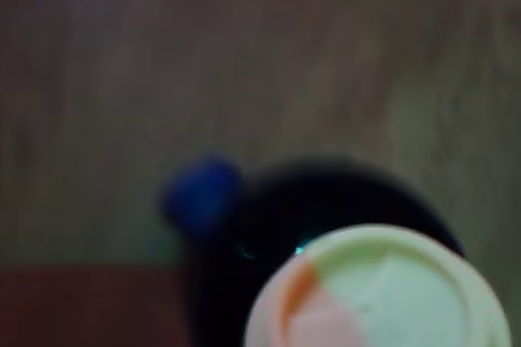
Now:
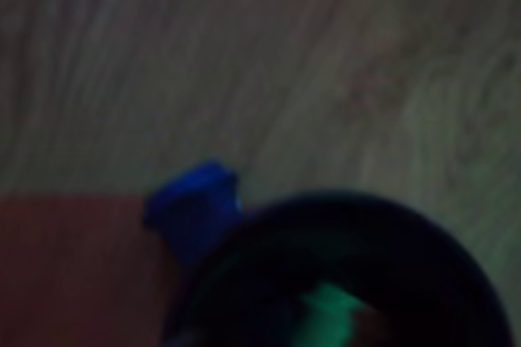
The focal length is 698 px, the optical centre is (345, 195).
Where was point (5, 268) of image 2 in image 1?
[38, 258]
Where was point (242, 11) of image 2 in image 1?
[241, 36]
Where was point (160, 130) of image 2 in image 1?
[171, 138]
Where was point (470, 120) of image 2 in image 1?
[443, 126]
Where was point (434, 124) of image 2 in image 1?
[412, 130]
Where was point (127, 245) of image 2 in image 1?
[145, 237]
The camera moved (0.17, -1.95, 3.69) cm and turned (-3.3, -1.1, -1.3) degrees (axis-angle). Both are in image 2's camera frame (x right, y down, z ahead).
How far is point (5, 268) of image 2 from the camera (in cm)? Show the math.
In image 1: (38, 258)
Lens distortion: small
Corrected for the turn = (38, 258) rotated by (3.3, 1.1, 1.3) degrees = (54, 211)
Shift in y = 211 − 268 = -57 px
Pixels from centre = 211 − 195 = 16 px
Depth = (focal length × move down − pixels from centre × move ahead) / shift = (698 × (-1.95) − 16 × 3.69) / (-57) = (-1361.1 − 59.04) / (-57) = -1420.14 / (-57) = 24.9 cm
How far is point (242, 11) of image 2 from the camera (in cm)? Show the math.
In image 1: (241, 36)
Lens distortion: small
Corrected for the turn = (241, 36) rotated by (3.3, 1.1, 1.3) degrees = (257, -9)
Shift in y = -9 − 11 = -20 px
Pixels from centre = -9 − 195 = -204 px
Depth = (focal length × move down − pixels from centre × move ahead) / shift = (698 × (-1.95) − (-204) × 3.69) / (-20) = (-1361.1 − (-752.76)) / (-20) = -608.34 / (-20) = 30.4 cm
